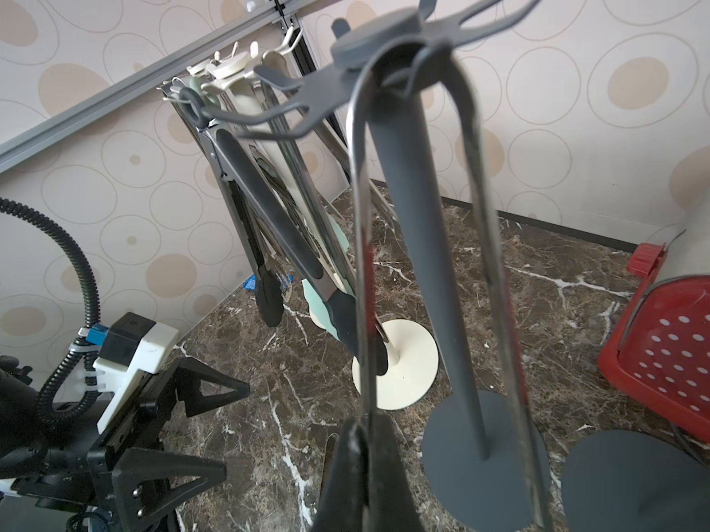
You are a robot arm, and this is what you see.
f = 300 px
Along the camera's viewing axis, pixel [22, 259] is 56.3 centimetres out.
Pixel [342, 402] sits 45.9 centimetres from the camera.
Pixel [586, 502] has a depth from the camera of 28.8 centimetres.
